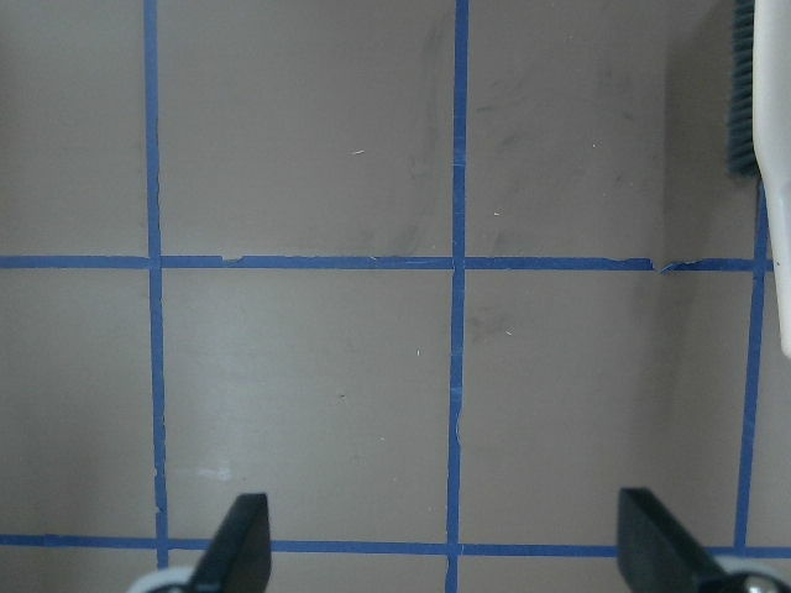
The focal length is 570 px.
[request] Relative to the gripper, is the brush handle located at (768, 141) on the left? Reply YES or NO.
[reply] NO
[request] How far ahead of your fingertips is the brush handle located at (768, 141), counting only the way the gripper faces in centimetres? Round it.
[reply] 25 cm
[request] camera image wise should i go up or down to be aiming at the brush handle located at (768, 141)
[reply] Up
